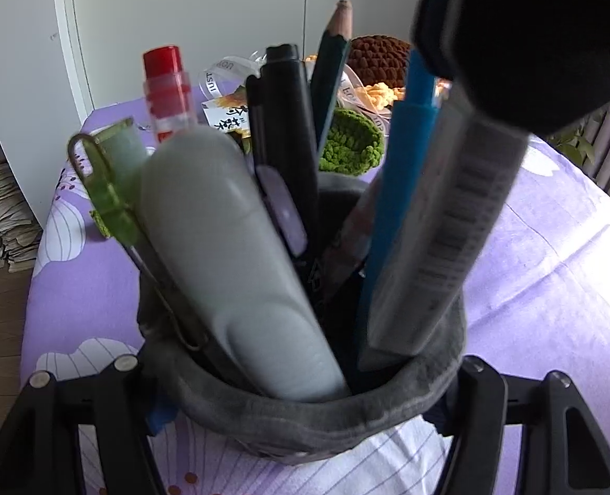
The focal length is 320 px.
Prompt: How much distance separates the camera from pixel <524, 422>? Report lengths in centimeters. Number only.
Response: 6.3

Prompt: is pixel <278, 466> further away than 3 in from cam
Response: Yes

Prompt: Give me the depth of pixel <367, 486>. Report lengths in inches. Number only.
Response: 4.4

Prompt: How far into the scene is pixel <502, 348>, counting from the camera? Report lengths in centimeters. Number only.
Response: 15.8

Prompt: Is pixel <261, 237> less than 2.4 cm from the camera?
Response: No

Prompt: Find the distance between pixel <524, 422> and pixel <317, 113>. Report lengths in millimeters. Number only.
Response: 100

